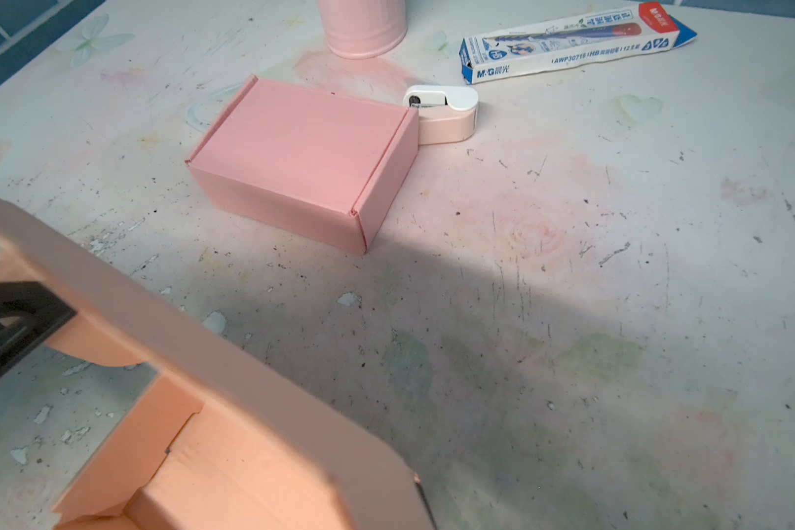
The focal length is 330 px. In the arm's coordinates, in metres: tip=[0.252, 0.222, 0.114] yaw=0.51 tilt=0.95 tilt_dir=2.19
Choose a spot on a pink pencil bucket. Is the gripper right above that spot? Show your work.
Pink pencil bucket: at (364, 25)
Going straight down, the gripper lands at: (417, 497)
Gap right in the image ~ -0.036 m
Gap up in the image ~ 0.393 m
Image right, in the arm's axes = (cos(yaw), sin(yaw)) = (cos(0.51), sin(0.51)) = (0.873, 0.488)
Image up, in the arm's axes = (-sin(yaw), cos(yaw)) = (-0.488, 0.873)
Move = gap right * image right + gap up * image up = -0.036 * (0.873, 0.488) + 0.393 * (-0.488, 0.873) = (-0.223, 0.326) m
Target = tip + move = (0.252, 0.222) + (-0.223, 0.326) = (0.029, 0.548) m
Distance to move = sqrt((-0.223)**2 + 0.326**2) = 0.395 m
Lined up (within 0.02 m)? 0.395 >= 0.02, so no
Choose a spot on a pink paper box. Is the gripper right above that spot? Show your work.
Pink paper box: at (302, 159)
Going straight down, the gripper lands at: (417, 497)
Gap right in the image ~ -0.074 m
Gap up in the image ~ 0.206 m
Image right, in the arm's axes = (cos(yaw), sin(yaw)) = (cos(0.51), sin(0.51)) = (0.873, 0.488)
Image up, in the arm's axes = (-sin(yaw), cos(yaw)) = (-0.488, 0.873)
Move = gap right * image right + gap up * image up = -0.074 * (0.873, 0.488) + 0.206 * (-0.488, 0.873) = (-0.165, 0.144) m
Target = tip + move = (0.252, 0.222) + (-0.165, 0.144) = (0.087, 0.366) m
Distance to move = sqrt((-0.165)**2 + 0.144**2) = 0.219 m
Lined up (within 0.02 m)? 0.219 >= 0.02, so no
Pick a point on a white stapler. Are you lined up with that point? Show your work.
White stapler: at (446, 105)
Going straight down, the gripper lands at: (417, 497)
Gap right in the image ~ 0.037 m
Gap up in the image ~ 0.269 m
Image right, in the arm's axes = (cos(yaw), sin(yaw)) = (cos(0.51), sin(0.51)) = (0.873, 0.488)
Image up, in the arm's axes = (-sin(yaw), cos(yaw)) = (-0.488, 0.873)
Move = gap right * image right + gap up * image up = 0.037 * (0.873, 0.488) + 0.269 * (-0.488, 0.873) = (-0.099, 0.253) m
Target = tip + move = (0.252, 0.222) + (-0.099, 0.253) = (0.153, 0.475) m
Distance to move = sqrt((-0.099)**2 + 0.253**2) = 0.272 m
Lined up (within 0.02 m)? 0.272 >= 0.02, so no
